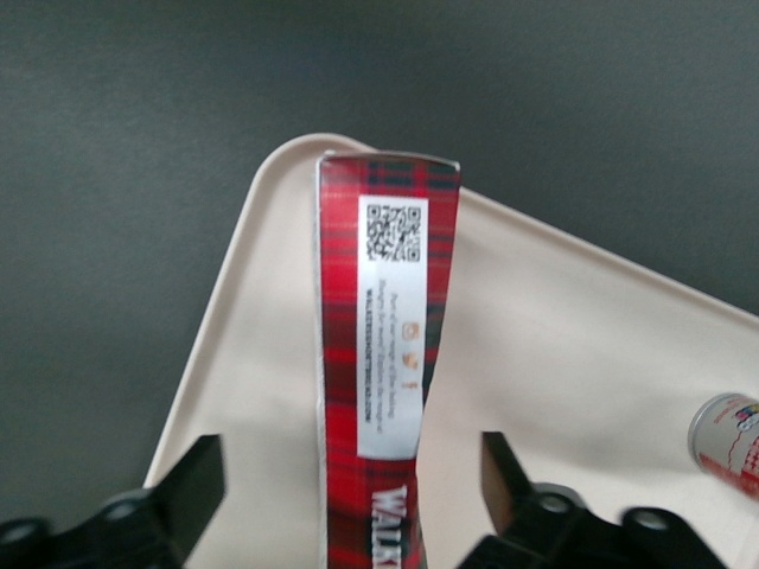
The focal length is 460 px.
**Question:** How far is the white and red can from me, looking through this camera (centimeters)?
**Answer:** 25.1 cm

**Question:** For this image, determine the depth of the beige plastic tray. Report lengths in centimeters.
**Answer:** 25.5 cm

